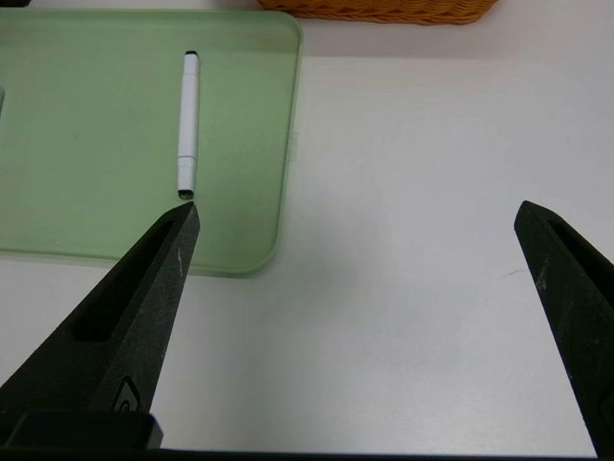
does pixel (x=341, y=257) exceed 7 inches in distance from the camera
Yes or no?
Answer: yes
Need depth of pixel (x=41, y=325) from the camera.
Answer: 14.5 inches
What is the distance between the camera and pixel (x=265, y=337)?
Answer: 13.6 inches
Find which of the pen at (x=188, y=124) and pixel (x=281, y=393) lies farther from the camera.
Answer: the pen at (x=188, y=124)
Which sits further from the lens, pixel (x=488, y=334) or pixel (x=78, y=191)?
Answer: pixel (x=78, y=191)
What's the distance from my viewpoint to pixel (x=517, y=118)?
Answer: 14.8 inches
Find the distance between the pen at (x=188, y=124) and pixel (x=488, y=334).
Answer: 12.6 inches
